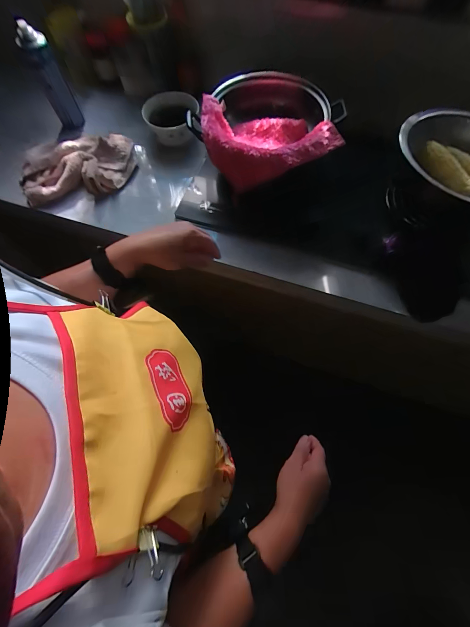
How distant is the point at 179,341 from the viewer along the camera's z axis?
0.337 m

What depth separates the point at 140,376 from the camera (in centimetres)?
26.1

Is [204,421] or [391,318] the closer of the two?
[204,421]

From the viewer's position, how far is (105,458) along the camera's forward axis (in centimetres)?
19.6

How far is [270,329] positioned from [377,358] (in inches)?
12.22

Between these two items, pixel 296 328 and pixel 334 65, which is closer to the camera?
pixel 296 328

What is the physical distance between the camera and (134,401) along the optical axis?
0.240 meters

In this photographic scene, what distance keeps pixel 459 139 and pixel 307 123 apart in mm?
324

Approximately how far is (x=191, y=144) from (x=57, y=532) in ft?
2.661

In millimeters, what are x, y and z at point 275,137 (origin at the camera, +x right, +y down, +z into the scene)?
(95, -417, 663)

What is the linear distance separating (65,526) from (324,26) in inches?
41.12

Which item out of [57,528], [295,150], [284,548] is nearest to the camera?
[57,528]

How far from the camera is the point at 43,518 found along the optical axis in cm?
15.6

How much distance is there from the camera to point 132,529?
0.595ft

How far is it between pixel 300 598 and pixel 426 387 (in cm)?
136.7

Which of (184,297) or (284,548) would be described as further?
(184,297)

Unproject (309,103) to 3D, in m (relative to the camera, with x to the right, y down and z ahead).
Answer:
(0.178, -0.501, 0.670)

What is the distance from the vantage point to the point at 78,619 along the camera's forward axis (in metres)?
0.154

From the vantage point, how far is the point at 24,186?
73.5 cm

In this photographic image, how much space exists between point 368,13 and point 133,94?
2.241 feet

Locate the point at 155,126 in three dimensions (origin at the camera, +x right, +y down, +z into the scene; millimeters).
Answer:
(-206, -483, 724)

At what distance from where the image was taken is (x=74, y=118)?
816 mm

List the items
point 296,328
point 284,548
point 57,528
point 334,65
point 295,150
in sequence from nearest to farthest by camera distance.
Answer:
point 57,528, point 284,548, point 295,150, point 296,328, point 334,65
